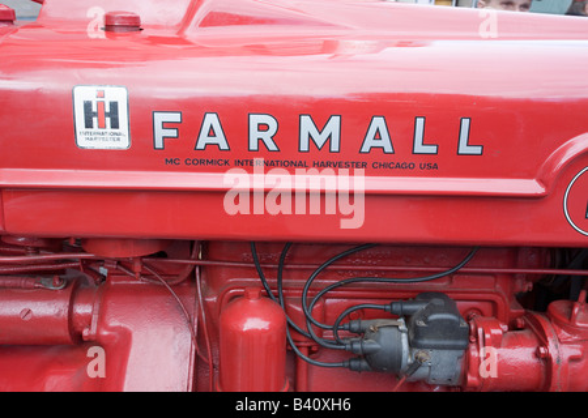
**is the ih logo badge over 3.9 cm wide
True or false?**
True

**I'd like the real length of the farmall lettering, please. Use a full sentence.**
The longest measurement of the farmall lettering is around 53 cm.

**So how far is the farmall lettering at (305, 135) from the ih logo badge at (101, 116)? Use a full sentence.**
In the real scene, the farmall lettering at (305, 135) and the ih logo badge at (101, 116) are separated by 33 cm, point to point.

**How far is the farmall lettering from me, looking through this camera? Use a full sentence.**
The photo places the farmall lettering at a depth of 128 cm.

